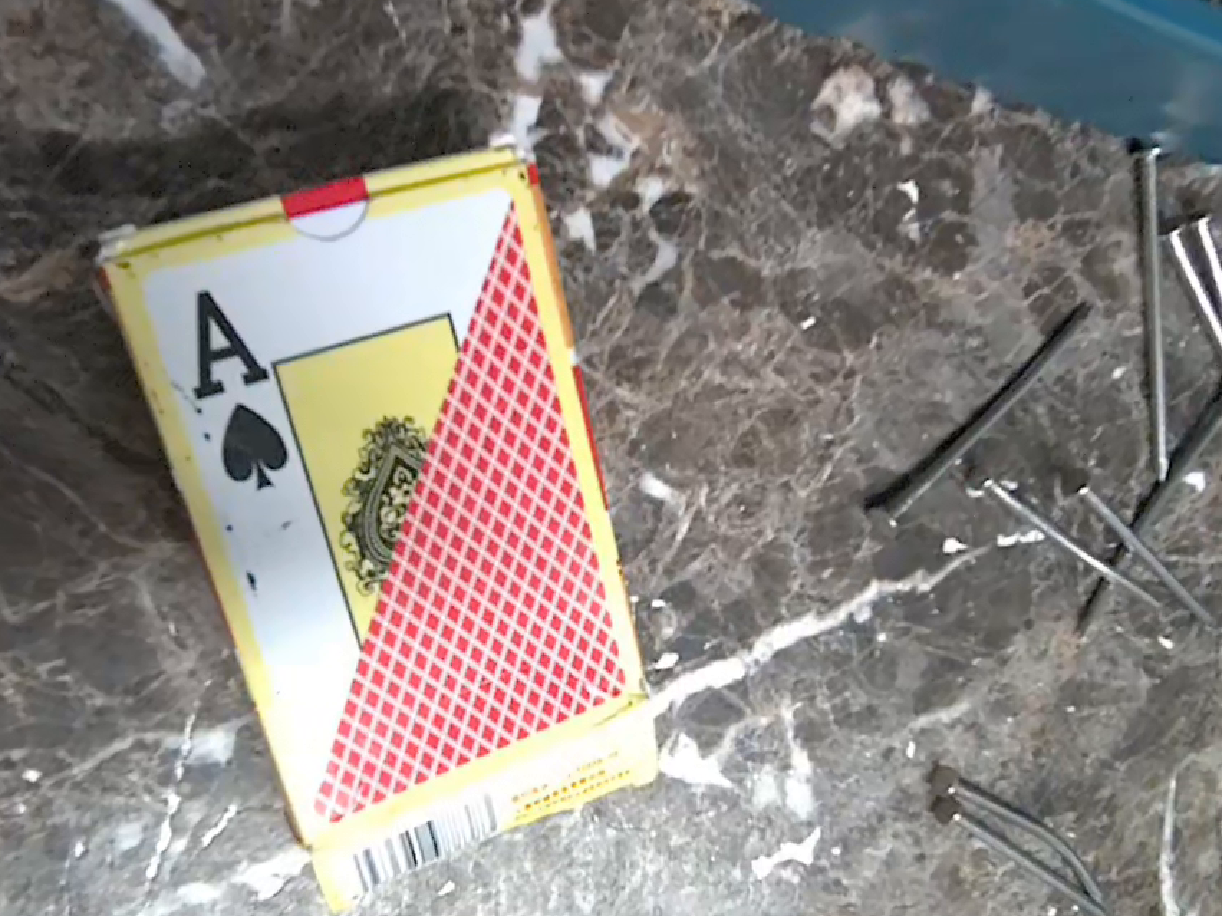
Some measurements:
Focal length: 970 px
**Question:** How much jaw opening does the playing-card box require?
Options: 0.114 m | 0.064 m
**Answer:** 0.064 m

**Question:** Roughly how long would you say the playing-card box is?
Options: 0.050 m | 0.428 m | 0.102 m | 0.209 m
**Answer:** 0.102 m

